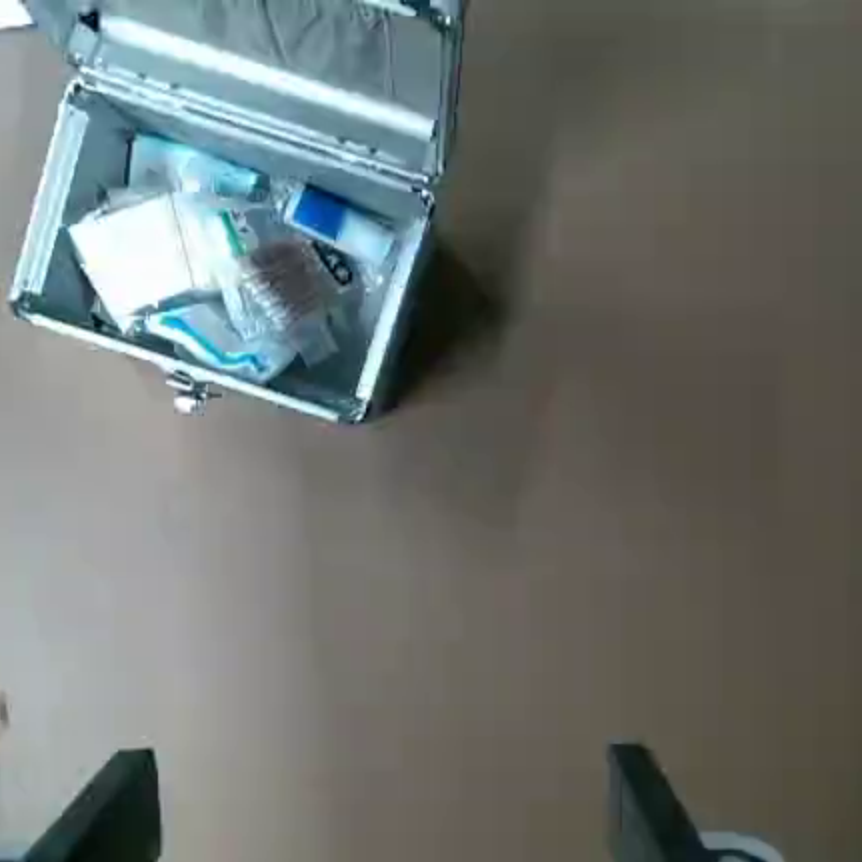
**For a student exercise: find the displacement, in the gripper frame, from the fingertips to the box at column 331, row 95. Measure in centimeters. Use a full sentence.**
The arm brings its fingertips to the box at column 331, row 95 by translating the gripper 5.6 cm left, 25.7 cm up and 35.5 cm forward.

